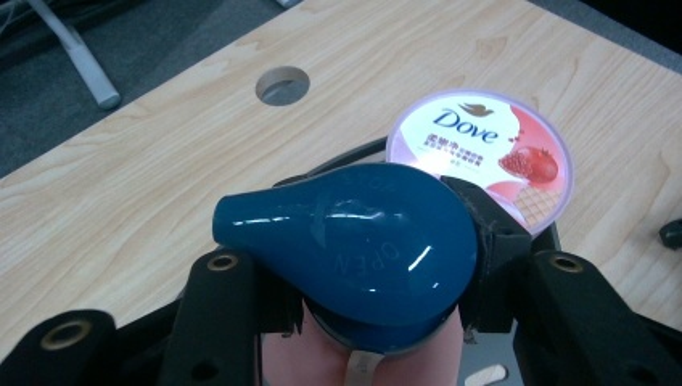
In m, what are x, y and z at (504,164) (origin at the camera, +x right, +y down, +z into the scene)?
(0.084, -0.015, 0.180)

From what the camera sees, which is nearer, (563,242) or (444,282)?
(444,282)

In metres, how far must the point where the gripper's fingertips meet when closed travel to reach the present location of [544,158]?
0.120

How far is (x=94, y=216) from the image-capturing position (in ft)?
0.871

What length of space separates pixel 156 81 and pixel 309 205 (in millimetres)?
1387

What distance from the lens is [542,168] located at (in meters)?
0.178

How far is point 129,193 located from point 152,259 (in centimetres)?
6.3

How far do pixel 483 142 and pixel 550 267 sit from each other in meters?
0.130

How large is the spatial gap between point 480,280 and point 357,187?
0.114 feet

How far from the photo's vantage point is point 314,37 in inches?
13.65

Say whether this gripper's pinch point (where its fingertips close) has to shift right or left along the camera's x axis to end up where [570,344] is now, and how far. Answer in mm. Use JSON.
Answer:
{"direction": "right", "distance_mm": 26}

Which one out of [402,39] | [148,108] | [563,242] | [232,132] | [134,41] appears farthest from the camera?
[134,41]

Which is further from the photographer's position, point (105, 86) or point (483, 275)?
point (105, 86)

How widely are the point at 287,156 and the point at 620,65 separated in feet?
0.986

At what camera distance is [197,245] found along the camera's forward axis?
0.248m

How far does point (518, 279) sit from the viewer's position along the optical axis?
0.077 m

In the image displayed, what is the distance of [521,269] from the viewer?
7.6cm

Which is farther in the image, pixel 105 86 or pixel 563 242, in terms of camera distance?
pixel 105 86

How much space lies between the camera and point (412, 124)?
0.196 meters

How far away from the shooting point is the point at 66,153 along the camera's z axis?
0.974 feet

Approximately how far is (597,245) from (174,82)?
1.214ft

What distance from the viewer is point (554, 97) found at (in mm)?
291

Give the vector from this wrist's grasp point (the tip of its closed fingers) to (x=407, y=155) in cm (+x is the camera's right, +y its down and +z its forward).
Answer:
(2.6, -2.8, 7.3)

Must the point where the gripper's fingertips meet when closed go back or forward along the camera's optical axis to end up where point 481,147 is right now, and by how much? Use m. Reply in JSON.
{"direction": "forward", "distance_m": 0.072}

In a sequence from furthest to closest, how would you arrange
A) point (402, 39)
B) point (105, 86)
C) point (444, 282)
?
1. point (105, 86)
2. point (402, 39)
3. point (444, 282)

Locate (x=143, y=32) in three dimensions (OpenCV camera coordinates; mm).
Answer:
(-781, -636, 1372)

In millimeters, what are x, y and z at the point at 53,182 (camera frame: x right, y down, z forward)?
(-235, -9, 283)
